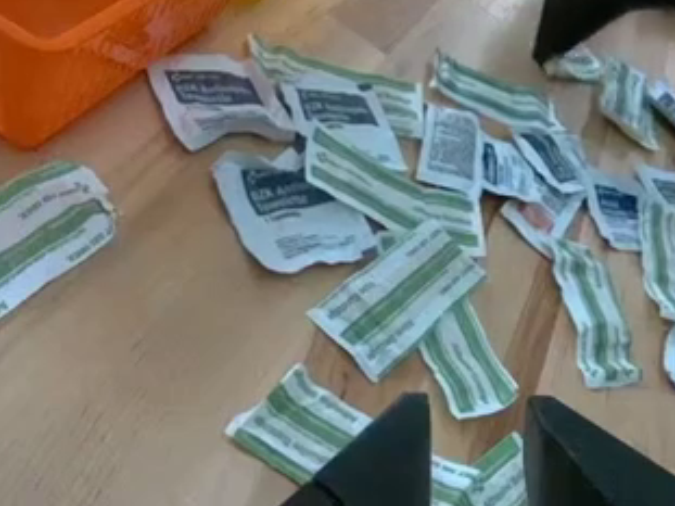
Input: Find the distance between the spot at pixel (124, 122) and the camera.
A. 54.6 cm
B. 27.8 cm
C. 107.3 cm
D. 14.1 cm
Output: B. 27.8 cm
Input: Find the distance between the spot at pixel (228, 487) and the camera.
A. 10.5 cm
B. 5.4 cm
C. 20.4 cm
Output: C. 20.4 cm
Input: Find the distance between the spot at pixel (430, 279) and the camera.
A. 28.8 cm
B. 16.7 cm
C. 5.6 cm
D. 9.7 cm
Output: A. 28.8 cm
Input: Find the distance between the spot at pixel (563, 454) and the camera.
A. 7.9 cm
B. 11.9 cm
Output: A. 7.9 cm
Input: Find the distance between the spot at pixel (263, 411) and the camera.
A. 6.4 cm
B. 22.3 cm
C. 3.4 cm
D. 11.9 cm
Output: B. 22.3 cm
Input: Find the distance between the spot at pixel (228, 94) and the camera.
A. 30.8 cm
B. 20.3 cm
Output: A. 30.8 cm
